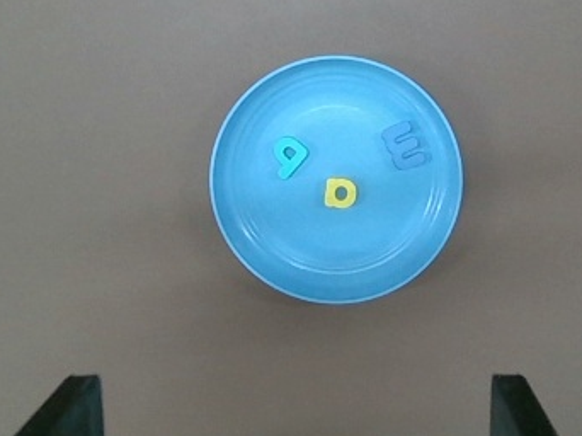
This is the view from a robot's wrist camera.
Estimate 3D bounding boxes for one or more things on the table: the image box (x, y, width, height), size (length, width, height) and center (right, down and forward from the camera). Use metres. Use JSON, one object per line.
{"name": "blue plate", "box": [209, 56, 254, 247], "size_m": [0.193, 0.191, 0.023], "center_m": [0.036, -0.030, 0.527]}

